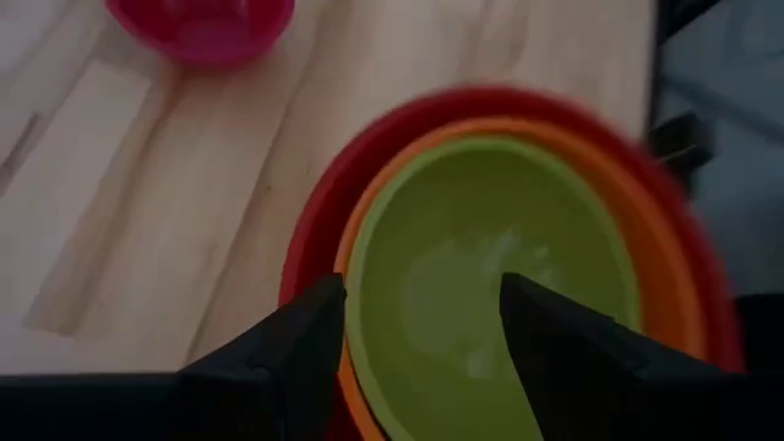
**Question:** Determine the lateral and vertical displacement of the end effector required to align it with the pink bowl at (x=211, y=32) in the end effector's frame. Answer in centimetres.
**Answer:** Move the gripper 14.9 cm left and 9.0 cm up.

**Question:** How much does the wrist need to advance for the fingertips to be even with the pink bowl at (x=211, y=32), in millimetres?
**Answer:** About 230 mm.

